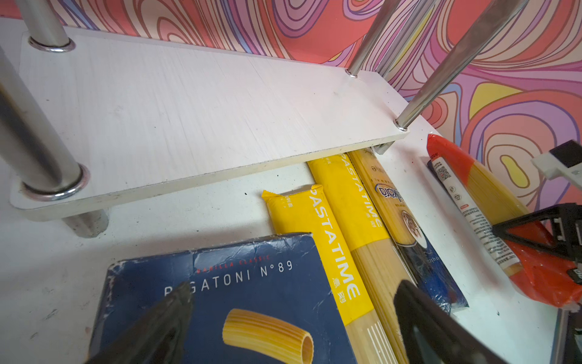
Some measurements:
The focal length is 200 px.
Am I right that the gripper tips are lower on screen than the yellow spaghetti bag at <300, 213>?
yes
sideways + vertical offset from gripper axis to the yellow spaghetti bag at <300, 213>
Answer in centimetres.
right by 1.1 centimetres, down by 5.5 centimetres
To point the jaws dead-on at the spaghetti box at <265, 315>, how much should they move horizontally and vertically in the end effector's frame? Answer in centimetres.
left by 1.7 centimetres, down by 5.0 centimetres
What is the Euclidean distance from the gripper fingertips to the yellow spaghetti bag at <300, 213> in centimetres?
14.7 centimetres
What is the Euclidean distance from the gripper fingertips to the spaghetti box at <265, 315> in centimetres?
5.7 centimetres
